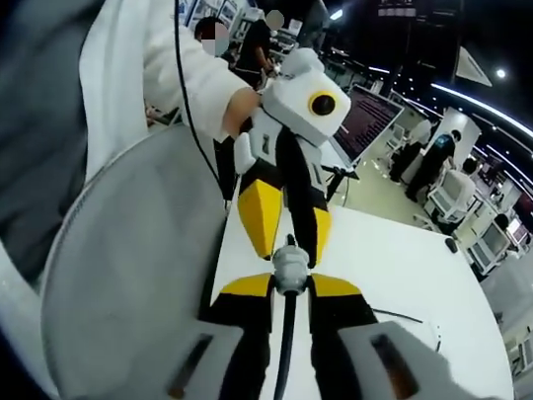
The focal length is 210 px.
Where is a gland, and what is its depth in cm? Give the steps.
Pixel: (291, 265)
Endpoints: (273, 269), (308, 269)
Span in pixels = 308 - 273 = 35 px
Physical span ~ 2.1 cm
Depth = focal length * physical span / span in pixels = 210 * 2.1 / 35 = 12.6 cm
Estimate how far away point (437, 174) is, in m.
3.00
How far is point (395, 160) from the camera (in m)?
3.91
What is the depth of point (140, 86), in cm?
19.2
